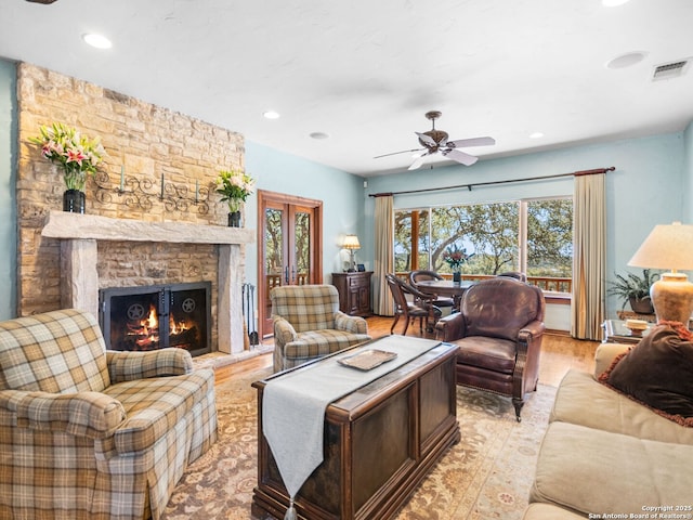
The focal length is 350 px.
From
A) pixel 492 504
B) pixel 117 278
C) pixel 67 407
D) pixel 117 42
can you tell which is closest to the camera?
pixel 67 407

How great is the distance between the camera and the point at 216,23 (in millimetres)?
2301

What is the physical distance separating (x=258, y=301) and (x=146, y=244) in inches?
67.6

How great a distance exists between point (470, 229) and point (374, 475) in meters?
5.33

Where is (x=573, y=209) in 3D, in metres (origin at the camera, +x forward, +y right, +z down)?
(5.09, 3.33, -0.74)

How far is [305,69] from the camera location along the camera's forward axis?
9.48 ft

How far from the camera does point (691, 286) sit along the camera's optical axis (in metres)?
2.24

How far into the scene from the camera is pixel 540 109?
12.2 ft

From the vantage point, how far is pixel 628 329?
2.56 m

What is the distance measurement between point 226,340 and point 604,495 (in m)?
3.82

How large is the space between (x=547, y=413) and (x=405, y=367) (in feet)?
5.28

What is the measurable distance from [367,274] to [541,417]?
4312mm

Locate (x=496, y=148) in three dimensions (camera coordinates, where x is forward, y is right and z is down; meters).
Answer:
(5.18, 2.24, -1.66)

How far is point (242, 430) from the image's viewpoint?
248cm

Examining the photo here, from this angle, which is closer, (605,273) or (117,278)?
(117,278)

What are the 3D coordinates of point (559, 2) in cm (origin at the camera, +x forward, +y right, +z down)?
(209, 128, -155)

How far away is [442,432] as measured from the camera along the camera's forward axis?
2162 mm

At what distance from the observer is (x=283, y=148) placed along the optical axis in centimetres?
512

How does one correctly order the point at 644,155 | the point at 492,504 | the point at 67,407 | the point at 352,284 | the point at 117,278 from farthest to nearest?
1. the point at 352,284
2. the point at 644,155
3. the point at 117,278
4. the point at 492,504
5. the point at 67,407

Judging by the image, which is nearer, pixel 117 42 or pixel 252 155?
pixel 117 42

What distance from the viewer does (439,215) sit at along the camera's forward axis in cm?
656

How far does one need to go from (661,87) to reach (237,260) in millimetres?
4651

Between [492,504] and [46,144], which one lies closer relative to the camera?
[492,504]
